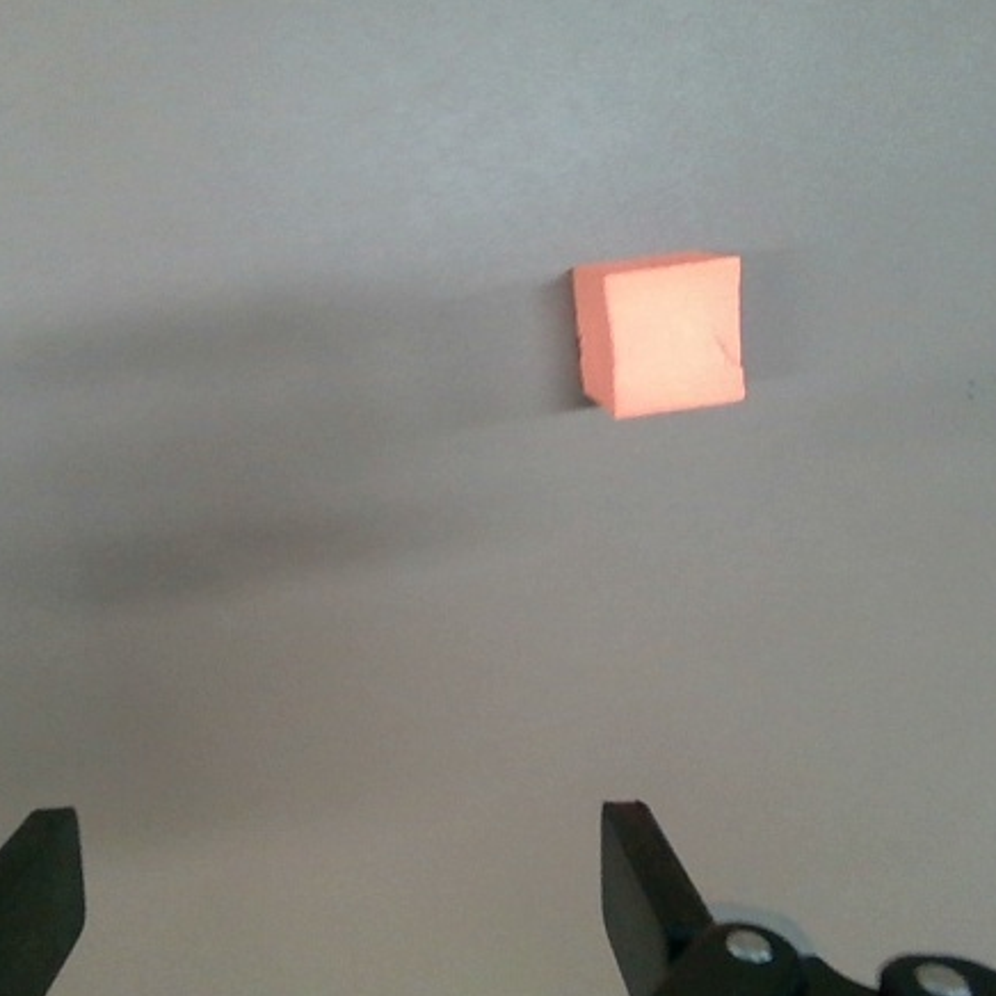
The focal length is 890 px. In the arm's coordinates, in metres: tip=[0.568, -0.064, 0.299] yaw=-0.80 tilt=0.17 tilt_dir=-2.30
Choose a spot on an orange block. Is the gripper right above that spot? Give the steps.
Orange block: at (661, 336)
Going straight down, the gripper lands at: (365, 452)
Gap right in the image ≈ 0.131 m
Gap up in the image ≈ 0.061 m
Image right, in the arm's axes = (cos(yaw), sin(yaw)) = (cos(-0.80), sin(-0.80)) = (0.697, -0.717)
Image up, in the arm's axes = (-sin(yaw), cos(yaw)) = (0.717, 0.697)
Move = gap right × image right + gap up × image up = 0.131 × (0.697, -0.717) + 0.061 × (0.717, 0.697) = (0.135, -0.051) m
Goal = tip + move = (0.568, -0.064) + (0.135, -0.051) = (0.703, -0.115) m
Distance to move = √(0.135² + (-0.051)²) = 0.144 m
Lined up (within 0.02 m)? 0.144 ≥ 0.02, so no
